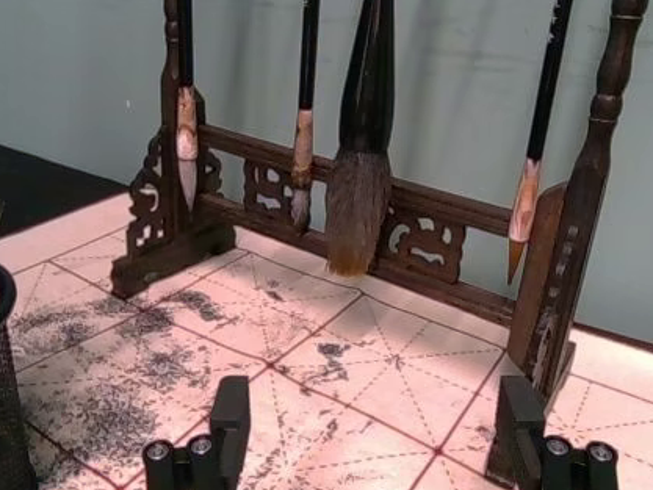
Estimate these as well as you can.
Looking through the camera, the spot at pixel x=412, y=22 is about 39.3 centimeters away.
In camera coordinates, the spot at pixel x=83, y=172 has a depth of 59.5 centimeters.
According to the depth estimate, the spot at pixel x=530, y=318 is 28.1 centimeters from the camera.
